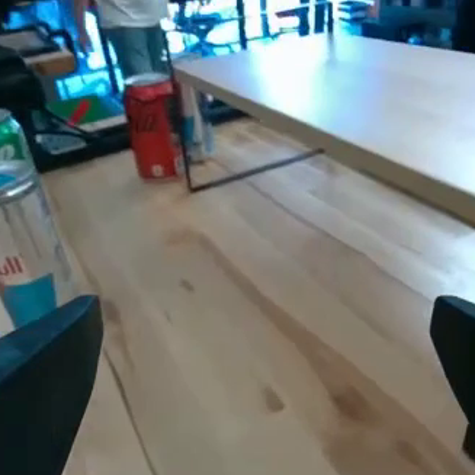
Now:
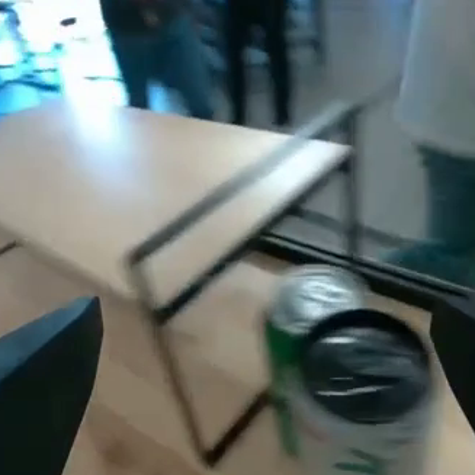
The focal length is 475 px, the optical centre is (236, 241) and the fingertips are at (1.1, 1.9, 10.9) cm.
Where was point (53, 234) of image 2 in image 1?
[361, 136]
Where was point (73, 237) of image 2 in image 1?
[386, 139]
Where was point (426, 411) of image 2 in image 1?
out of view
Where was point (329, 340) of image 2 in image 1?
out of view
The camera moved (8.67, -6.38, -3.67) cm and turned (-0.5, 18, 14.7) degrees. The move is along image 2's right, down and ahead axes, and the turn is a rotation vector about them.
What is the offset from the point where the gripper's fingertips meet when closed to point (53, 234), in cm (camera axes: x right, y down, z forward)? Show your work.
Same point in image 1: (361, 136)
Lens distortion: small
Without the rotation = (361, 136) rotated by (0.5, -18, -14.7) degrees = (180, 125)
Disparity in x = 180 - 53 = 127 px
Pixels from centre = 180 - 236 = -56 px
Depth = (focal length * move right - pixels from centre * move ahead) / disparity = (475 * 8.67 - (-56) * (-3.67)) / 127 = (4118.25 - 205.52) / 127 = 3912.73 / 127 = 30.8 cm
Right of the camera = (x - centre x) * depth / focal length = (53 - 236) * 30.8 / 475 = -11.9 cm
Down from the camera = (y - centre y) * depth / focal length = (234 - 241) * 30.8 / 475 = -0.5 cm
From the fingertips = (right, down, depth) - fingertips = (-11.9, -0.5, 30.8) - (1.1, 1.9, 10.9) = (-13.0, -2.4, 19.9) cm
Would the fingertips close on that exact spot? no
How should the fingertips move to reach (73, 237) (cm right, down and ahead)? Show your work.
Same point in image 1: (386, 139)
Lens distortion: small
Without the rotation = (386, 139) rotated by (0.5, -18, -14.7) degrees = (204, 124)
Disparity in x = 204 - 73 = 131 px
Pixels from centre = 204 - 236 = -32 px
Depth = (focal length * move right - pixels from centre * move ahead) / disparity = (475 * 8.67 - (-32) * (-3.67)) / 131 = (4118.25 - 117.44) / 131 = 4000.81 / 131 = 30.5 cm
Right of the camera = (x - centre x) * depth / focal length = (73 - 236) * 30.5 / 475 = -10.5 cm
Down from the camera = (y - centre y) * depth / focal length = (237 - 241) * 30.5 / 475 = -0.3 cm
From the fingertips = (right, down, depth) - fingertips = (-10.5, -0.3, 30.5) - (1.1, 1.9, 10.9) = (-11.6, -2.2, 19.6) cm
Would the fingertips close on that exact spot? no
